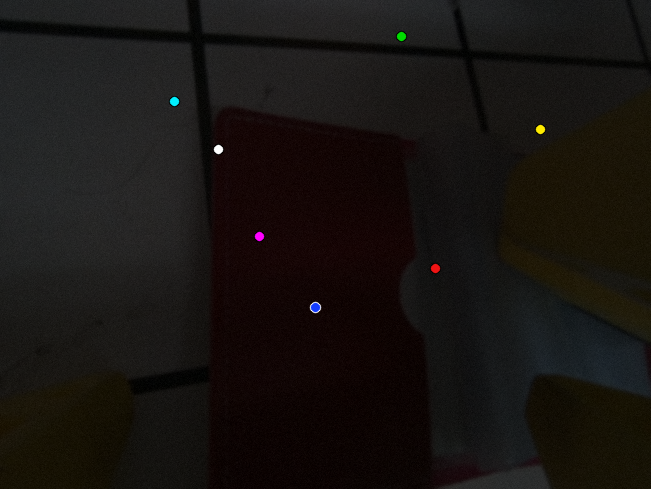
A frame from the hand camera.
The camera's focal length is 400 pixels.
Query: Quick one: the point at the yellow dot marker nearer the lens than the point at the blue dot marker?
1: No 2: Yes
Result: 1
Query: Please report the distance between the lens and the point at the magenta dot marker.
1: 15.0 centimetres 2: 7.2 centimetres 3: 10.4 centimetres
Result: 3
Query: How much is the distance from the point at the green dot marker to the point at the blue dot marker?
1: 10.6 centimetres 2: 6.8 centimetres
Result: 1
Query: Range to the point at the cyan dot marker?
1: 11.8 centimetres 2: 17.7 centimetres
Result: 1
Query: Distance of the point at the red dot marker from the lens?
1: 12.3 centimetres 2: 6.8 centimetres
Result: 1
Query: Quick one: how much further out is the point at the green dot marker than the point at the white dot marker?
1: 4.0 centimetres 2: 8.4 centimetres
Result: 1
